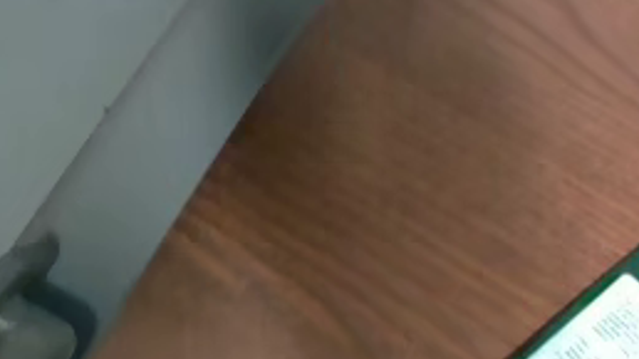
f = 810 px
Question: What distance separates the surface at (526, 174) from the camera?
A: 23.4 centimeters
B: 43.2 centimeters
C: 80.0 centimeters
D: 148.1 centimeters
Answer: B: 43.2 centimeters

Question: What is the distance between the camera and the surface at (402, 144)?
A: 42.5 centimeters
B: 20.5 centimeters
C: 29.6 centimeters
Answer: A: 42.5 centimeters

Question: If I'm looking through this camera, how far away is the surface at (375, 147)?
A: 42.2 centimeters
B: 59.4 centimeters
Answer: A: 42.2 centimeters

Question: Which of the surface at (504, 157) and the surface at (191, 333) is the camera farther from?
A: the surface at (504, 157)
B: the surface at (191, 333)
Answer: A: the surface at (504, 157)

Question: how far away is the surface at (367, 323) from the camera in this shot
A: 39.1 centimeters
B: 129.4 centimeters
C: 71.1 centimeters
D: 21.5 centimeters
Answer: A: 39.1 centimeters

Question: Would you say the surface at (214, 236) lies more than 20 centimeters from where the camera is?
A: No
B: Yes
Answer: B: Yes

